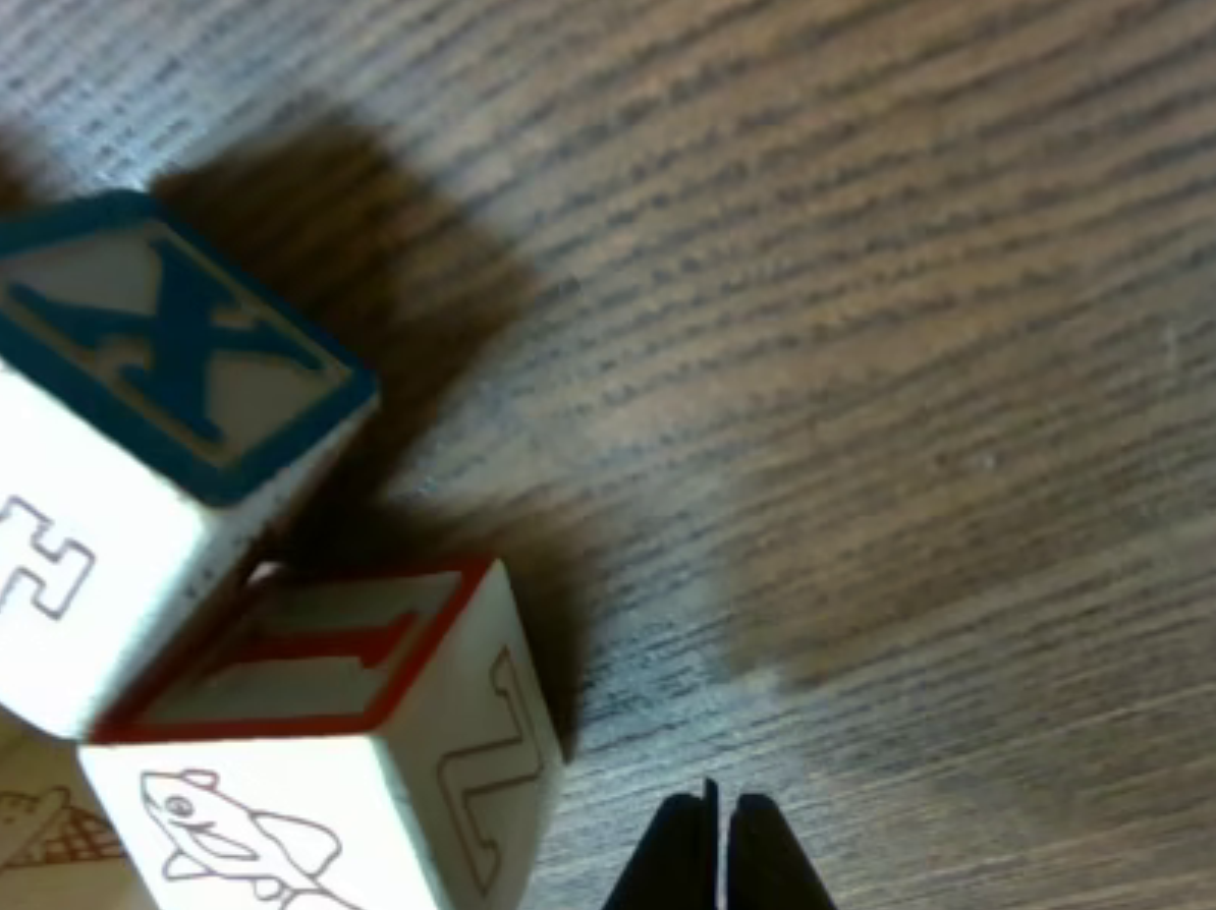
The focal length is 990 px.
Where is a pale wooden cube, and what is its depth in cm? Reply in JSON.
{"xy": [325, 768], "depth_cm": 8.0}
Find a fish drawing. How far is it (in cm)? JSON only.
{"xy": [273, 850], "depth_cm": 8.5}
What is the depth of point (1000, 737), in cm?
10.6
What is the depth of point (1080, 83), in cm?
7.8
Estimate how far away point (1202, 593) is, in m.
0.095
